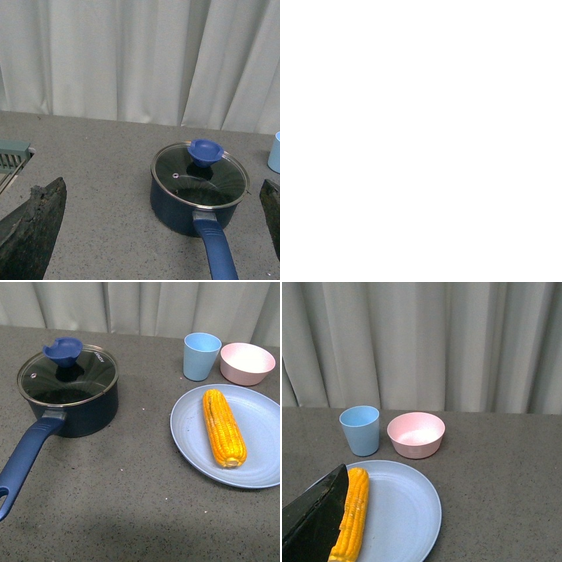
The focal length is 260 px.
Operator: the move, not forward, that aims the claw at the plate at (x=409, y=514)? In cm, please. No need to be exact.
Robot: Left 4cm; down 27cm
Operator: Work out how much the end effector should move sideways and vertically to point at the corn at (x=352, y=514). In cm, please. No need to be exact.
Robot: Left 11cm; down 23cm
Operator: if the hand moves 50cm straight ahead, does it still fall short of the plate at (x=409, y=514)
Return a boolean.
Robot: False
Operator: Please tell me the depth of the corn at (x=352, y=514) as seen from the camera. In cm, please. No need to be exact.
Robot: 36cm
